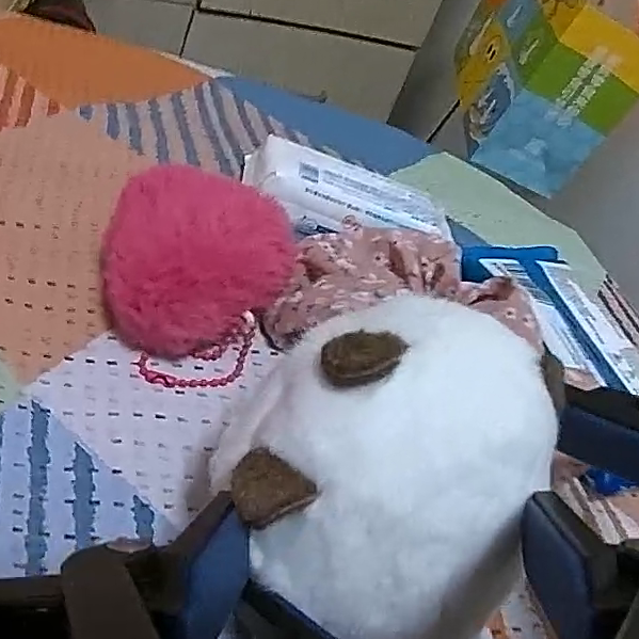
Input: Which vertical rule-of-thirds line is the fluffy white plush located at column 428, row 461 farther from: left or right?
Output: Left
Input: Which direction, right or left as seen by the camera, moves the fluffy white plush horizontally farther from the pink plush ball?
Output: Right
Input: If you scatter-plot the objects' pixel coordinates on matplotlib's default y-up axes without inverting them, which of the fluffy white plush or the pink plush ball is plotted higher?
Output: The fluffy white plush
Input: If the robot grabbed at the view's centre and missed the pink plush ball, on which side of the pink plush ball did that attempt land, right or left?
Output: Right
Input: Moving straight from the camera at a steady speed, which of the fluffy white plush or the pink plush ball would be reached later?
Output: The pink plush ball
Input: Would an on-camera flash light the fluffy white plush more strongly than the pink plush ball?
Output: Yes
